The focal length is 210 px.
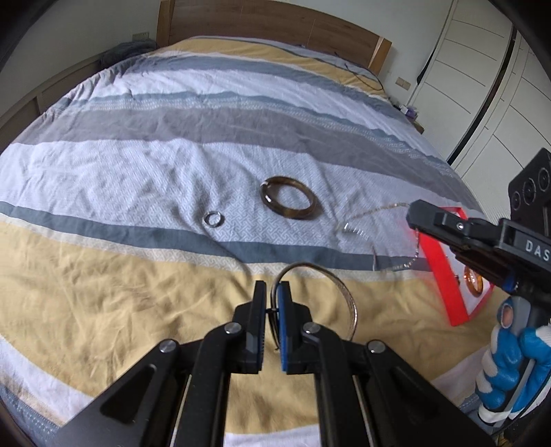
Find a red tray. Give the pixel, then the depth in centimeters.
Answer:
(444, 275), 23.9 centimeters

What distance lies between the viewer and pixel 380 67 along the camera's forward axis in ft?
3.899

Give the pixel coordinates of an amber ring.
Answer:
(474, 280)

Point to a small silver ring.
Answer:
(214, 219)

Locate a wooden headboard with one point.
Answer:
(275,27)

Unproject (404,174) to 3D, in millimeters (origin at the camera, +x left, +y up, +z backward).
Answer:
(-299, 129, -400)

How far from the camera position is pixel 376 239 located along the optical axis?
0.273m

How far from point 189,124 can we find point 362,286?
38.6cm

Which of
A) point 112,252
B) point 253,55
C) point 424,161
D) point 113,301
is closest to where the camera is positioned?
point 113,301

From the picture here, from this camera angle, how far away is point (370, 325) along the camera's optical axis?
19.5 centimetres

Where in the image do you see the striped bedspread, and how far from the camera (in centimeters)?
[137, 165], 25.1 centimeters

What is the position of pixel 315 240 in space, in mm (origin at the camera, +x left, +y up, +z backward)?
(-50, -10, -242)

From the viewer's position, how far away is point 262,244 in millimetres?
225

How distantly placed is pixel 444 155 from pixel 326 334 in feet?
6.061

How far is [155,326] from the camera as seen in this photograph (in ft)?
0.486

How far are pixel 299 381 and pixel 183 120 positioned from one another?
0.442 metres

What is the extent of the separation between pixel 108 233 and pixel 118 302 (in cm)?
8.3

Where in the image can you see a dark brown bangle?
(289, 202)

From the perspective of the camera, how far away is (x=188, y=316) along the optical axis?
0.540 feet

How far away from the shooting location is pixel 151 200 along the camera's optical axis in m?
0.221

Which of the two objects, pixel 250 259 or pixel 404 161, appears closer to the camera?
pixel 250 259

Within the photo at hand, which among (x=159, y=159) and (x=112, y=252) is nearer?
(x=112, y=252)

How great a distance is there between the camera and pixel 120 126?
305 mm
